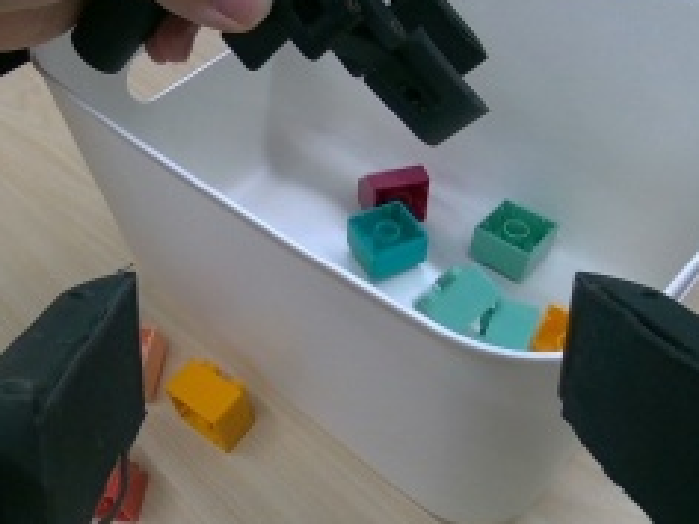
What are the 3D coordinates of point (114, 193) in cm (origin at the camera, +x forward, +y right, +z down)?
(27.4, -10.3, -3.0)

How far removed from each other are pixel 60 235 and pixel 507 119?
271 mm

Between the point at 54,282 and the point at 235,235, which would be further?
the point at 54,282

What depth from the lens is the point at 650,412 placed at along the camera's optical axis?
80 millimetres

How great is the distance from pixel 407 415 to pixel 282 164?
0.778ft

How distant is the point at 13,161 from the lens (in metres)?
0.44

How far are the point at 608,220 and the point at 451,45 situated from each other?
13.0 cm

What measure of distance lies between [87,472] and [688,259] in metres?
0.27

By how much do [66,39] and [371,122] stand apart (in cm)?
18.8

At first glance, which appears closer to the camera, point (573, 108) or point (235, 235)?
point (235, 235)

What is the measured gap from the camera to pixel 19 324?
0.34 meters

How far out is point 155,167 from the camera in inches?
8.23

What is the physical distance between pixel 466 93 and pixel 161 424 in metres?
0.20

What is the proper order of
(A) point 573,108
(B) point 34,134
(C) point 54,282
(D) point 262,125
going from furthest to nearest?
1. (B) point 34,134
2. (D) point 262,125
3. (C) point 54,282
4. (A) point 573,108

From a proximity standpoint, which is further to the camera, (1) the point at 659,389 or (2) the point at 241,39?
(2) the point at 241,39

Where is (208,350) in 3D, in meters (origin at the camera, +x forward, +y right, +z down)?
(0.330, -0.073, 0.046)

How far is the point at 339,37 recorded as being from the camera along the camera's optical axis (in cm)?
19.6

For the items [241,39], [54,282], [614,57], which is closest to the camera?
[241,39]

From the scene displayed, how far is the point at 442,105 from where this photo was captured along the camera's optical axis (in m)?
0.22

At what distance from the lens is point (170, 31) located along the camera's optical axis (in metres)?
0.22

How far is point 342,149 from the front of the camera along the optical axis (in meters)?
0.41

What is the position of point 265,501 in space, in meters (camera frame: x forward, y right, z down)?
(0.278, -0.037, 0.105)

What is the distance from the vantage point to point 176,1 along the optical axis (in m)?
0.18
